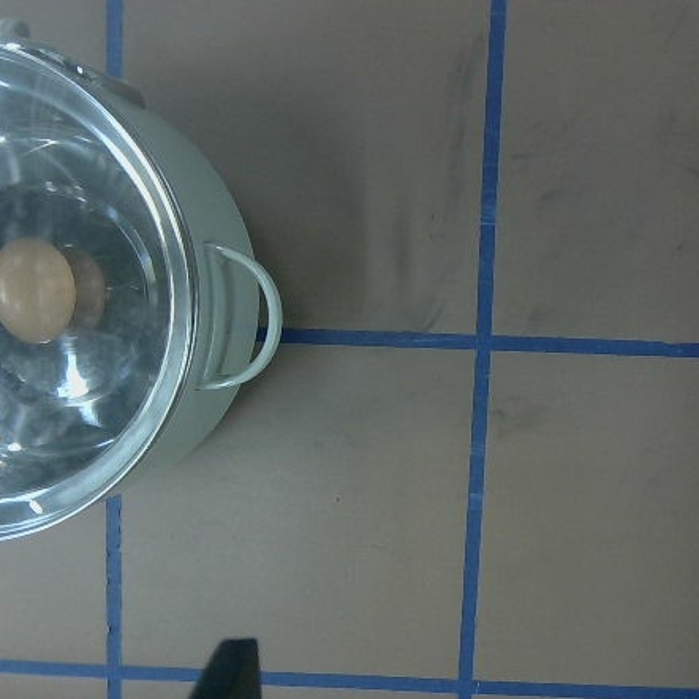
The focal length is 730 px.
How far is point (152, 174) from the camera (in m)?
0.337
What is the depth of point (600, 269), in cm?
47.0
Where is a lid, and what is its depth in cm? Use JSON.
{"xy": [56, 309], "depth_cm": 40.2}
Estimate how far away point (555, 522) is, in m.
0.489
